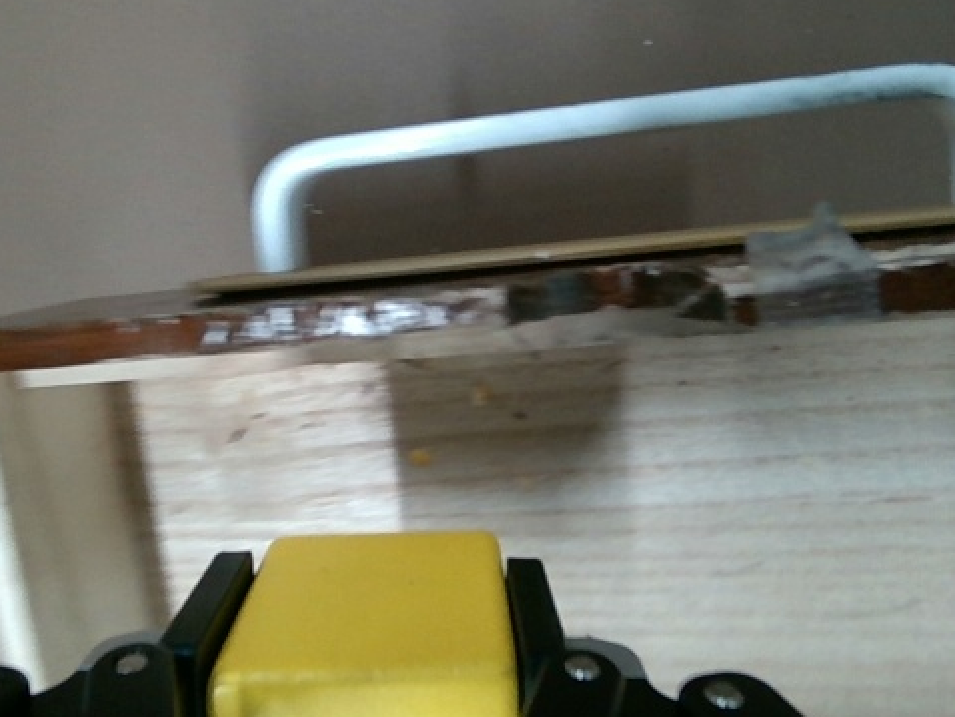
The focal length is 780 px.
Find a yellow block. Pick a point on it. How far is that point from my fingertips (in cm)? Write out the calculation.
Where the fingertips would meet: at (383, 598), depth ≈ 16.4 cm
Yellow block: at (364, 674), depth ≈ 11.8 cm
Forward = object depth - fingertip depth = 11.8 - 16.4 = -4.6 cm
Right of the fingertips ≈ 0.0 cm
Down from the fingertips ≈ -0.5 cm
Distance = √(forward² + right² + down²) = √((-4.6)² + 0.0² + (-0.5)²) = 4.6 cm
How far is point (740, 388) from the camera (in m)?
0.206
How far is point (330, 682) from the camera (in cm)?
11.7
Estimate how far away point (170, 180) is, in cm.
33.5
